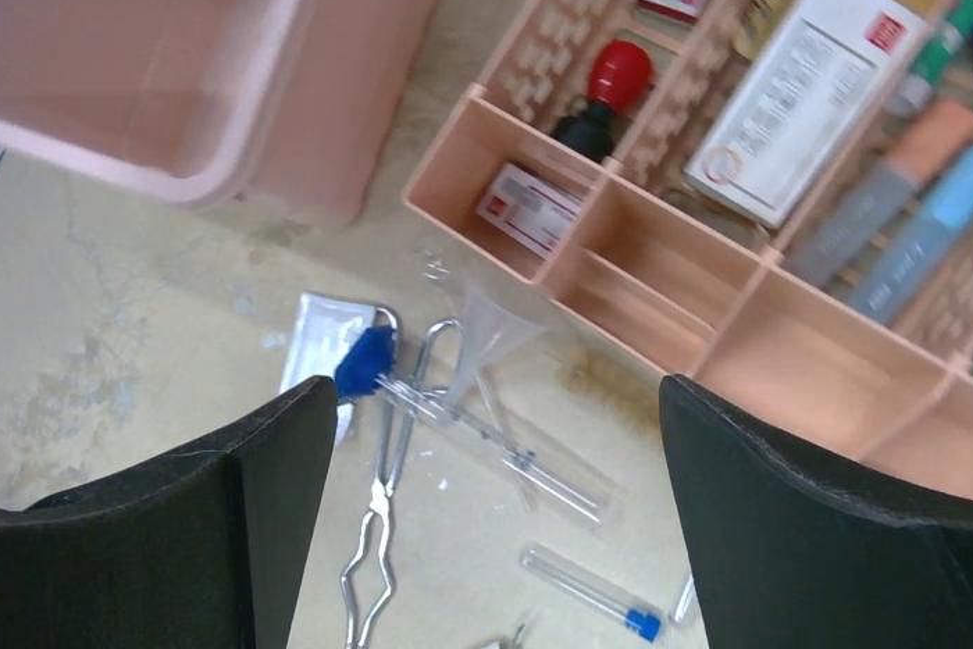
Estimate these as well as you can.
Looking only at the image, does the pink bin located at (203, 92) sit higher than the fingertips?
yes

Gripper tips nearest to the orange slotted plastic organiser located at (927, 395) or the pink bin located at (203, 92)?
orange slotted plastic organiser

